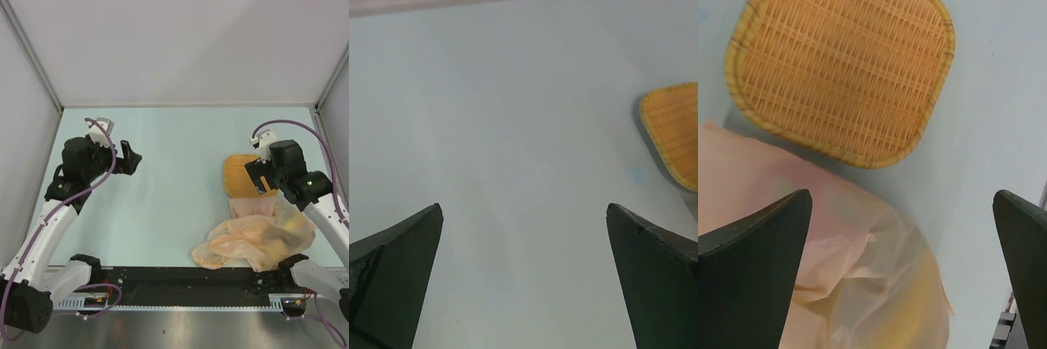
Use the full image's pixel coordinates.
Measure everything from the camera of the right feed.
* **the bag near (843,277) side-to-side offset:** left by 4cm
